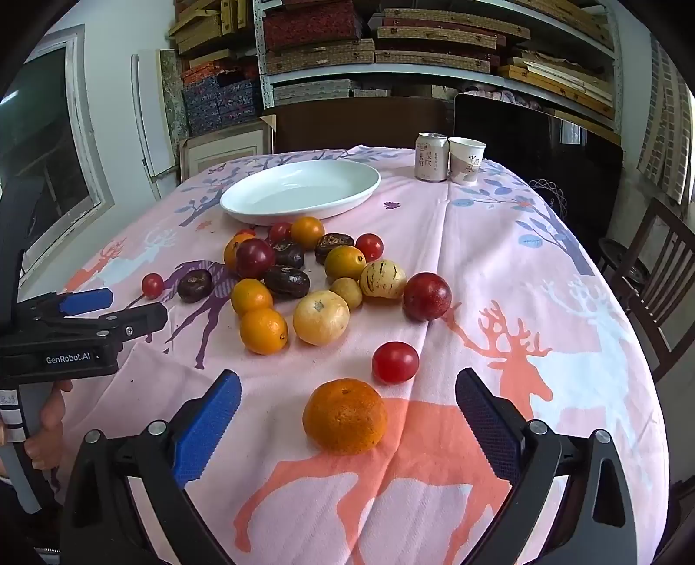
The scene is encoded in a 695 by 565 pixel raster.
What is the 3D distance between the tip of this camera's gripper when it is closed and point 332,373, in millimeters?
60

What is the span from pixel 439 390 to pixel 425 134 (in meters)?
0.47

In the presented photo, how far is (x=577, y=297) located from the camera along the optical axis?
0.695 ft

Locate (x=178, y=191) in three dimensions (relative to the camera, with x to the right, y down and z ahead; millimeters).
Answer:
(-438, -269, 546)

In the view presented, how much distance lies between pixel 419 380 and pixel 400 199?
1.008ft

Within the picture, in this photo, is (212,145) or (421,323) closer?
(421,323)

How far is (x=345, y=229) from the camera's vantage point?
0.33 m

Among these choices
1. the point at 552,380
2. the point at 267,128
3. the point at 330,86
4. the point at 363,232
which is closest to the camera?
the point at 552,380

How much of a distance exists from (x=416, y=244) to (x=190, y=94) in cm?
175.6

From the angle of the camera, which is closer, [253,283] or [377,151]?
[253,283]

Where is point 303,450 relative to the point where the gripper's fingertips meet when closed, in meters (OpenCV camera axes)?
(-0.029, 0.057, 0.013)

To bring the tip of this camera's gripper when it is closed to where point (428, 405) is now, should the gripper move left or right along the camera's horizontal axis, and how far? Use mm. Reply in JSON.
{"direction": "right", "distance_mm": 51}

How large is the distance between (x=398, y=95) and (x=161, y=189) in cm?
141.7

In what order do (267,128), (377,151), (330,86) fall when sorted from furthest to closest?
(267,128), (330,86), (377,151)

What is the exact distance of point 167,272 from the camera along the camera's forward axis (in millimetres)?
298

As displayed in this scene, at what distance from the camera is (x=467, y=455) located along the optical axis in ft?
0.43

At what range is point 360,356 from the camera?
19.4 centimetres

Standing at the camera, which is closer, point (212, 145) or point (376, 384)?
point (376, 384)

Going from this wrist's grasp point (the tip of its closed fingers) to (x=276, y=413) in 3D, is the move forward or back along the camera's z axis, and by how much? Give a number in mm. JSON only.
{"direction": "forward", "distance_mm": 32}

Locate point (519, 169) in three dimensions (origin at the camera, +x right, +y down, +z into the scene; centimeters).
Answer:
(76.1, -56.8, 92.0)

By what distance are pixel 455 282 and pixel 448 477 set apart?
0.18 metres

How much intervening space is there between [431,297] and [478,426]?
0.12 m

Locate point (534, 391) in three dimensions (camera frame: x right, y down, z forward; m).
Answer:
(0.138, 0.071, 0.155)

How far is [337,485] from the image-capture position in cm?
12.5

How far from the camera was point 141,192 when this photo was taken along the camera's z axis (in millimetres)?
1073

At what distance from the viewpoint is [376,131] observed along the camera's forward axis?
1.06 meters

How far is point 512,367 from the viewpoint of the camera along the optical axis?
0.568 ft
